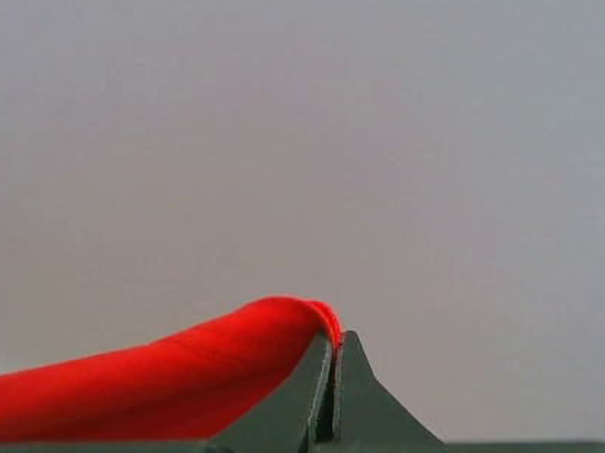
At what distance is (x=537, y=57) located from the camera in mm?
413

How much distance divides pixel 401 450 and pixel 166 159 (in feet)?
1.912

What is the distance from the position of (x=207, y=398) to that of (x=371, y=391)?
7.0 cm

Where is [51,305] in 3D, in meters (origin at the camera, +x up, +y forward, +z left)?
(-0.102, 0.757, 0.319)

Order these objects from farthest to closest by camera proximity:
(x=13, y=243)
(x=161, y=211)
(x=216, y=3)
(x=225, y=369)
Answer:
(x=13, y=243)
(x=161, y=211)
(x=216, y=3)
(x=225, y=369)

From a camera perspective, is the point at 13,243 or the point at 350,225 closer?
the point at 350,225

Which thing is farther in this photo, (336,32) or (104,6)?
(104,6)

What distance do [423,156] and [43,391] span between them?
1.228 feet

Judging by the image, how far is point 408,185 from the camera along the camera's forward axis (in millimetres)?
494

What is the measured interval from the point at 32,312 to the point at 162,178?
1.040ft

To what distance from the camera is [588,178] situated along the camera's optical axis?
428 millimetres

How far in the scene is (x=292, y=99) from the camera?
51.1 centimetres

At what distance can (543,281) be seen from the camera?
47.2 cm

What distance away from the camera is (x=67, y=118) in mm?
629

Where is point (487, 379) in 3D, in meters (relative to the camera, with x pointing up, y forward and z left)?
(-0.147, 0.528, -0.178)

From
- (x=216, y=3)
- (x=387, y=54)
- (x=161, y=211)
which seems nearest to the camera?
(x=387, y=54)

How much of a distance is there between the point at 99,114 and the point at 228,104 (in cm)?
15.2

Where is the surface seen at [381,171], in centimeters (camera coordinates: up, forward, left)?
(4.8, 50.0, -6.9)

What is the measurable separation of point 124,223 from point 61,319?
20.0 centimetres

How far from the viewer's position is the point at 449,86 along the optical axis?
449mm

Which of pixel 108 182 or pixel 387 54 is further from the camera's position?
pixel 108 182

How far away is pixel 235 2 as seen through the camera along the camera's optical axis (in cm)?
50.0

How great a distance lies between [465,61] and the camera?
0.437 m
